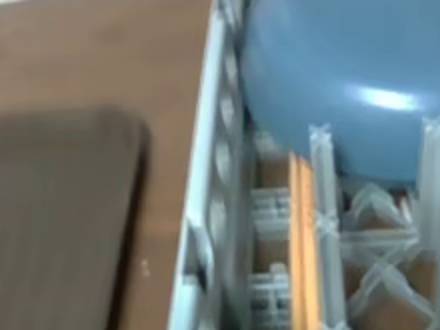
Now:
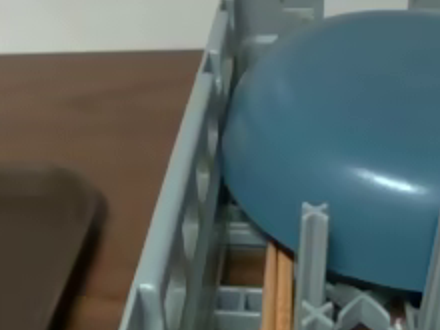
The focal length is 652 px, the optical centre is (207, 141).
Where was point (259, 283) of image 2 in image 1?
[285, 183]
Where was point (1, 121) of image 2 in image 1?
[41, 61]
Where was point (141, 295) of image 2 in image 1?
[191, 224]
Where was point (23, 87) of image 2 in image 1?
[53, 24]
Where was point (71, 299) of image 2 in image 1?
[133, 215]
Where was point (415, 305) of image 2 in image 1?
[412, 189]
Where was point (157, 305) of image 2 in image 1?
[204, 229]
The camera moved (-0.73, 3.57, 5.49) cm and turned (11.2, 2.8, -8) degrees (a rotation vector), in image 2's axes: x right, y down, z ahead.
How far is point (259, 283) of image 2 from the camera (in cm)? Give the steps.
In image 1: (285, 183)
Lens distortion: small
Without the rotation = (285, 183) rotated by (-11.2, -2.8, 8) degrees = (239, 322)
Disparity in y = 322 - 283 = 39 px
Pixels from centre = 322 - 141 = 181 px
Depth = (focal length × move down - pixels from centre × move ahead) / disparity = (652 × 3.57 - 181 × 5.49) / 39 = (2327.64 - 993.69) / 39 = 1333.95 / 39 = 34.2 cm
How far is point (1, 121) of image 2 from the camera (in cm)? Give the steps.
In image 1: (41, 61)
Lens distortion: small
Without the rotation = (41, 61) rotated by (-11.2, -2.8, 8) degrees = (12, 164)
Disparity in y = 164 - 121 = 43 px
Pixels from centre = 164 - 141 = 23 px
Depth = (focal length × move down - pixels from centre × move ahead) / disparity = (652 × 3.57 - 23 × 5.49) / 43 = (2327.64 - 126.27) / 43 = 2201.37 / 43 = 51.2 cm
